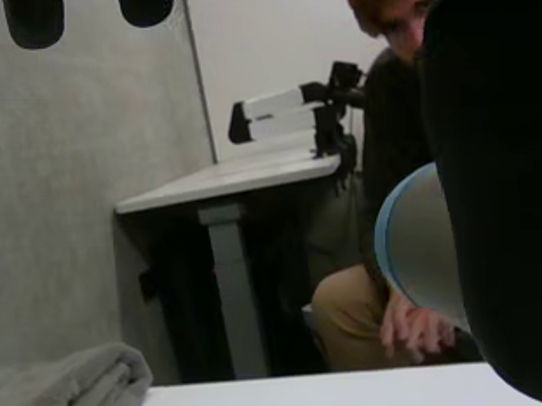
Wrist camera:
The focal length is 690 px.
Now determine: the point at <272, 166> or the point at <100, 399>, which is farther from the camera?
the point at <272, 166>
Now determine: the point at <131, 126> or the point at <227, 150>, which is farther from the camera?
the point at <227, 150>
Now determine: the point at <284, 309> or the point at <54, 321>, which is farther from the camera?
the point at <284, 309>
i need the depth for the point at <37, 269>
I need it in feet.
~4.5 feet
